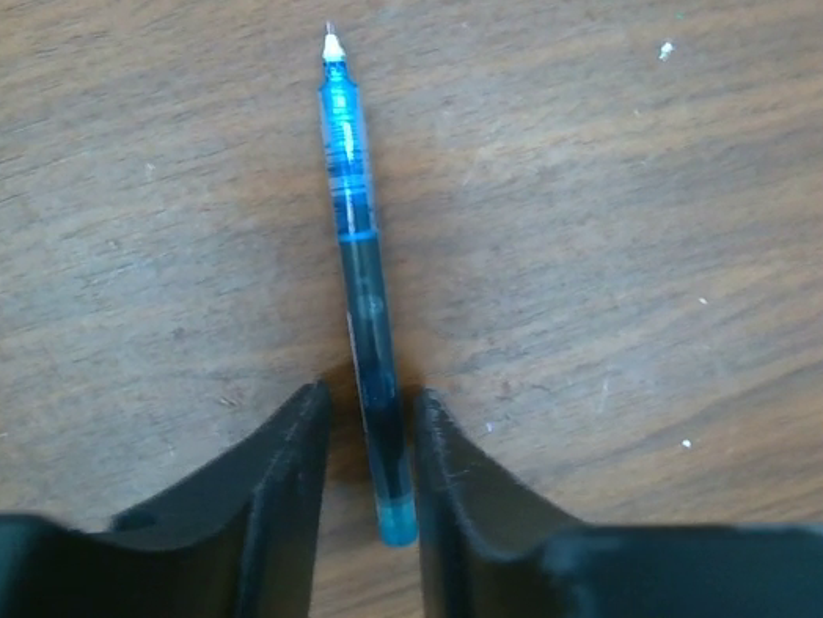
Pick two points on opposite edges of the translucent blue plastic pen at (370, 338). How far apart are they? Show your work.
True size ≈ 12.4 cm
Opposite edges: (329, 24), (397, 545)
Size in the image = sqrt((397 - 329)^2 + (545 - 24)^2) = 525 px
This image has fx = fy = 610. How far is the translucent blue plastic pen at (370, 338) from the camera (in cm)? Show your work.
Distance = focal length * true size / size in the image = 610 * 12.4 / 525 = 14.4 cm
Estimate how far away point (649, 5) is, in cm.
14.0
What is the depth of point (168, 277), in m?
0.146
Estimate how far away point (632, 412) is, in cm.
15.6
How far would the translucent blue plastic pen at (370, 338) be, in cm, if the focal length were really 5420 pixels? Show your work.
Distance = focal length * true size / size in the image = 5420 * 12.4 / 525 = 128.0 cm
